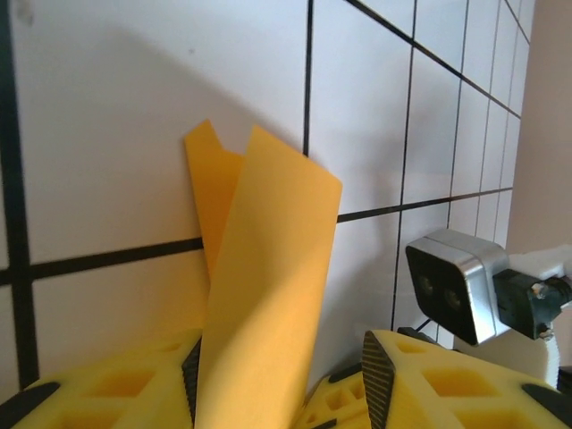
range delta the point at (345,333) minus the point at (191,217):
82 mm
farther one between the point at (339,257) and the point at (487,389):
The point at (339,257)
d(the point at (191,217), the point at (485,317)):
128 mm
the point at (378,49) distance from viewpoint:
182 mm
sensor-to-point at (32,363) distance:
81 mm
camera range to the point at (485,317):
148 mm
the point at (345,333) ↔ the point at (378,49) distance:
151 mm
